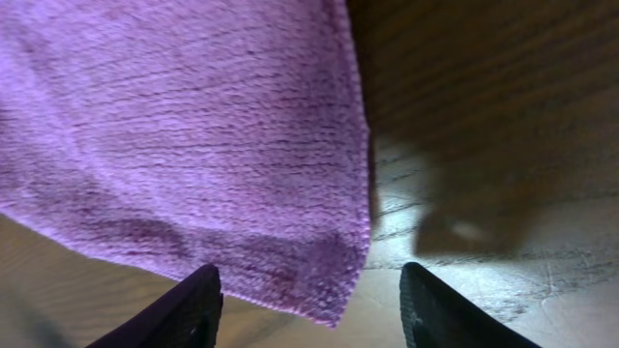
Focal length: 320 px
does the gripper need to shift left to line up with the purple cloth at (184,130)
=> yes
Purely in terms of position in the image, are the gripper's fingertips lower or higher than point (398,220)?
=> lower
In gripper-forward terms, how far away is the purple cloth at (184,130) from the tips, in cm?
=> 4.6
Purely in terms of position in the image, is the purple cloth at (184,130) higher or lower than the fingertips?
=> higher
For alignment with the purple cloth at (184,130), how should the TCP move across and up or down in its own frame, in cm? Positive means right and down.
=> (-4.8, -3.5)
